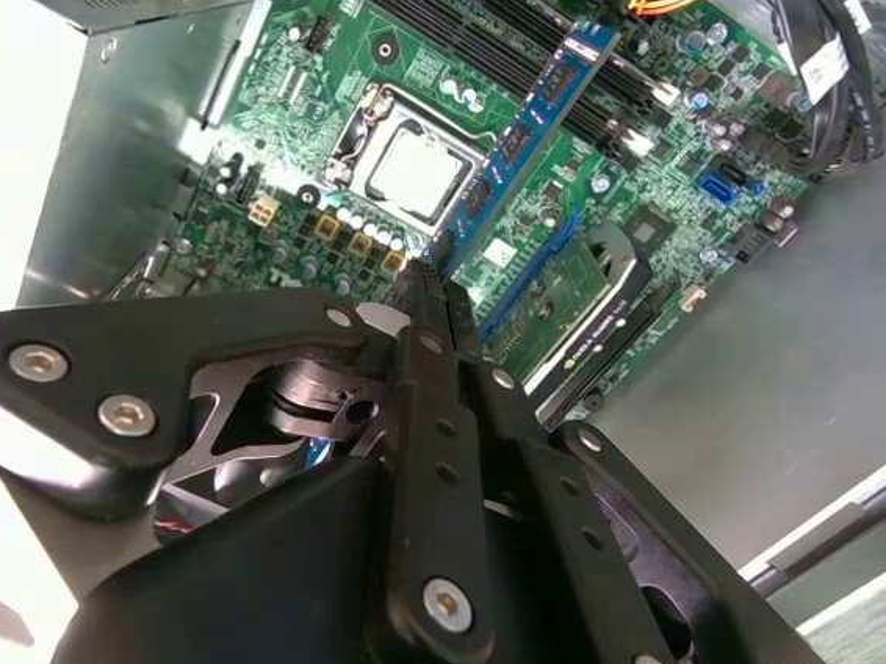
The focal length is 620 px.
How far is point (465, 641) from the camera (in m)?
0.062
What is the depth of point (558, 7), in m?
0.249
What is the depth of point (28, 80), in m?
0.142
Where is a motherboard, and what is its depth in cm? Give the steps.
Location: (382, 83)
Edge pixels: (236, 85), (756, 254)
Apparent span = √((756 − 236)² + (254 − 85)²) = 547 px
Real span ≈ 25.2 cm
Distance = focal length × real span / apparent span = 620 × 25.2 / 547 = 28.6 cm
